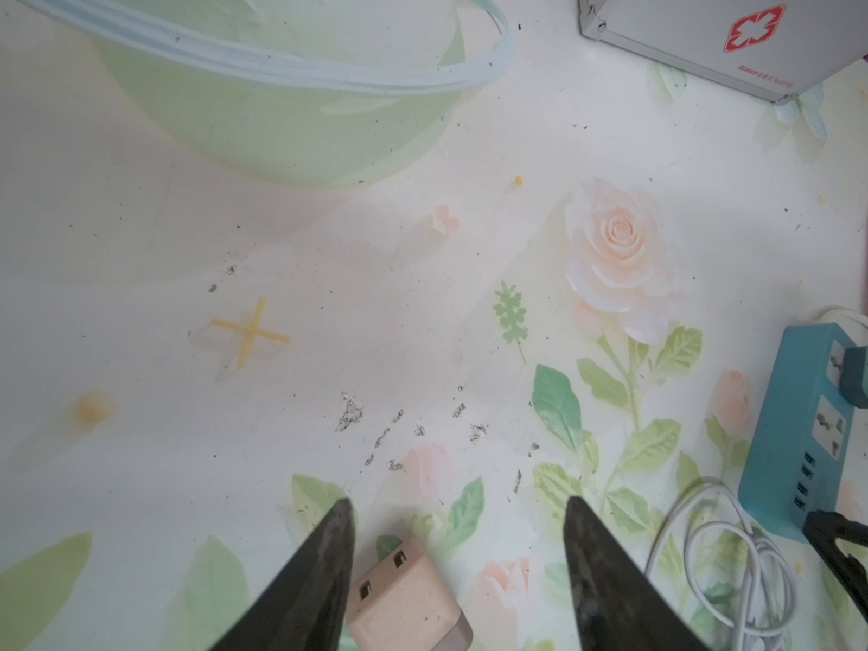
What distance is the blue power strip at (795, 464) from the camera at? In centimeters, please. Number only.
25.7
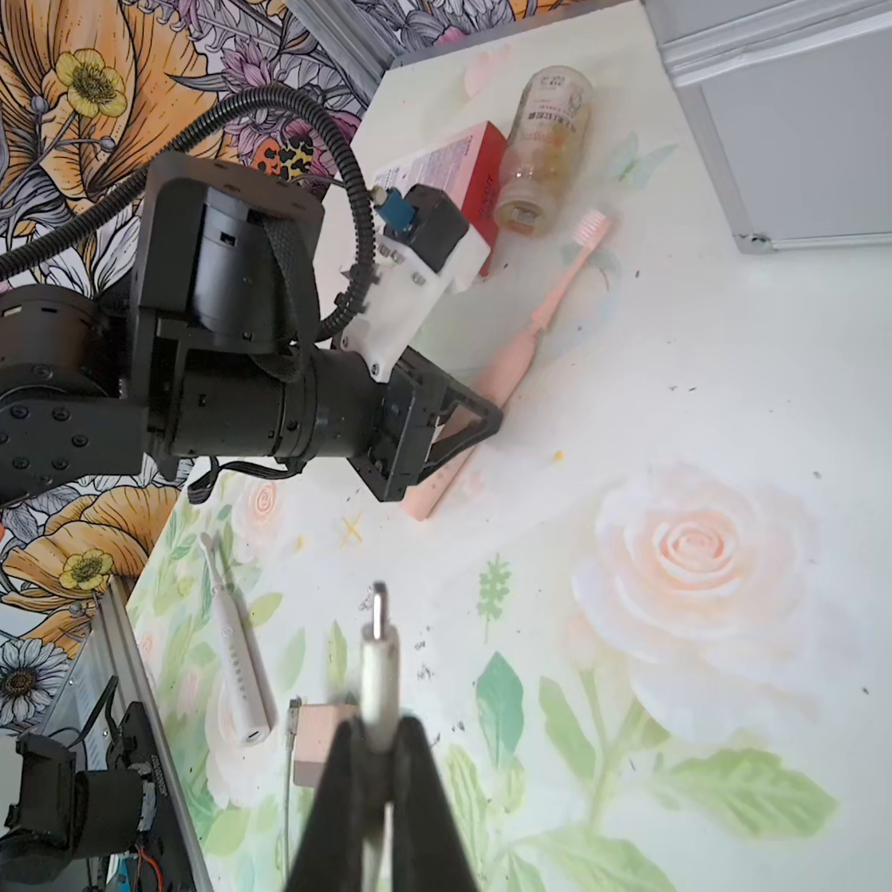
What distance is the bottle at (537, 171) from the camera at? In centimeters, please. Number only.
36.6
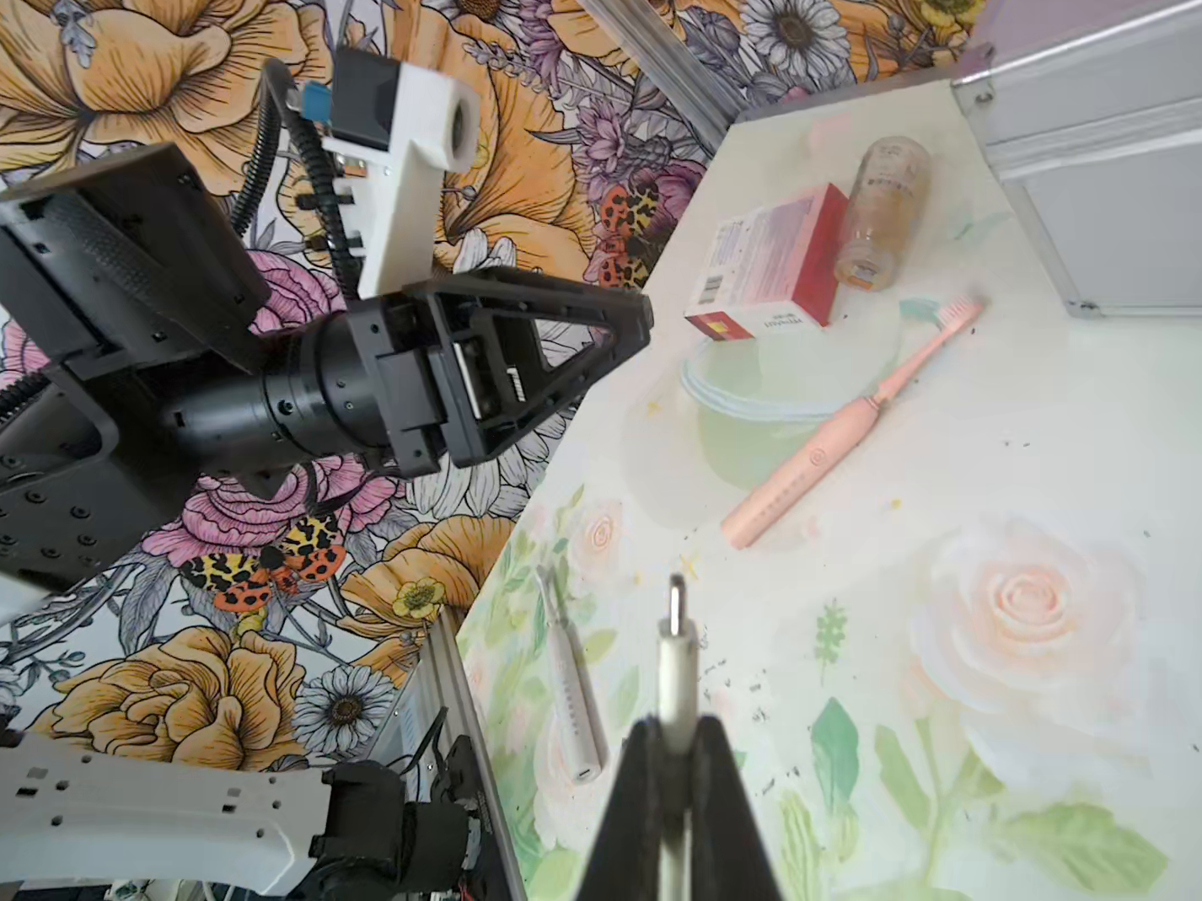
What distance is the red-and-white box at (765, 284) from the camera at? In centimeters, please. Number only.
46.5
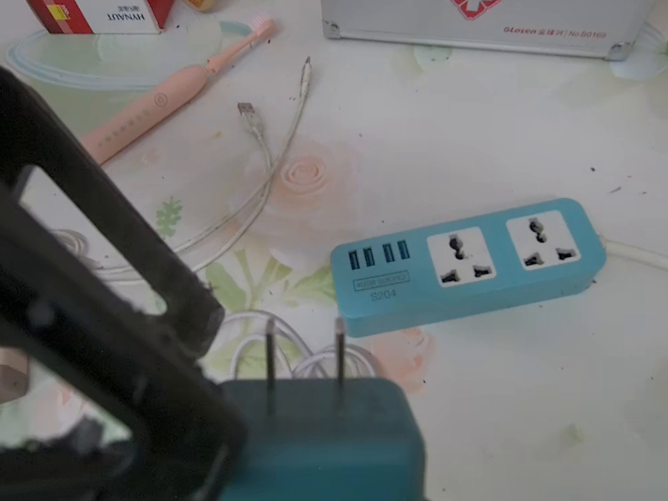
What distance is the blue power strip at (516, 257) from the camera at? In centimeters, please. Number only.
26.8
